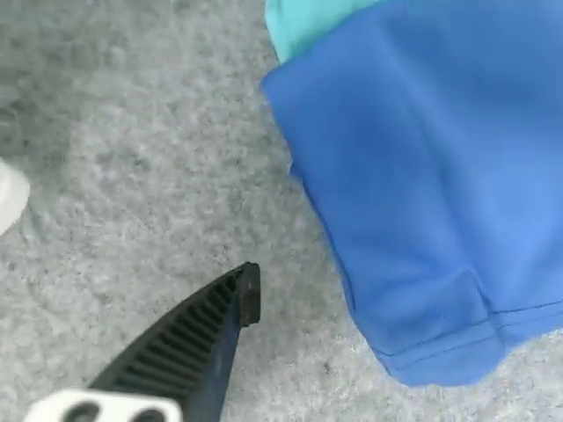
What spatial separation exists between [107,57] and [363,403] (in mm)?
241

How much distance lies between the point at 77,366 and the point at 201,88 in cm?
17.1

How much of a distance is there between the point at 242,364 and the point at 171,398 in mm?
165

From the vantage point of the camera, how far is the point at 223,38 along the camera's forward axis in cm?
19.1

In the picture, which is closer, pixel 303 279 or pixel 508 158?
pixel 508 158

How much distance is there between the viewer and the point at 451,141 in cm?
15.5

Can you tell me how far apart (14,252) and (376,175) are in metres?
0.191

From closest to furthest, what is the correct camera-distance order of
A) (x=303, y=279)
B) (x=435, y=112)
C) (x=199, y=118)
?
(x=435, y=112) → (x=199, y=118) → (x=303, y=279)

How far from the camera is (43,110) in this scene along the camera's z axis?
0.194 meters

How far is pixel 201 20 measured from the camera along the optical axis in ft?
0.619

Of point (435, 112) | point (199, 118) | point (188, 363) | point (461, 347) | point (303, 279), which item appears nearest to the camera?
point (188, 363)

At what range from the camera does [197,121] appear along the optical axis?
0.200 meters

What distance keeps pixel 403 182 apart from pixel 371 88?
0.037 meters

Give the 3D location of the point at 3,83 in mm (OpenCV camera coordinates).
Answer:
(-138, -61, 189)

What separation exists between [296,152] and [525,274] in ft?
0.387

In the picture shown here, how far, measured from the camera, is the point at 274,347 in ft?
0.768

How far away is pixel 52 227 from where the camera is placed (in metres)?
0.208

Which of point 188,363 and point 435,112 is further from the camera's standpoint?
point 435,112

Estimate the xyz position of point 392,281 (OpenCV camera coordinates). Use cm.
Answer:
(4.4, 3.0, 17.0)

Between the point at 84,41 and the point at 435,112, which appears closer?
the point at 435,112

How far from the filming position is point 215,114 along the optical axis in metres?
0.200

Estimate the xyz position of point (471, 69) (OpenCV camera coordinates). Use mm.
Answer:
(71, -56, 157)

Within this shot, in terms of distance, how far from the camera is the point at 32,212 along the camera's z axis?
0.674ft
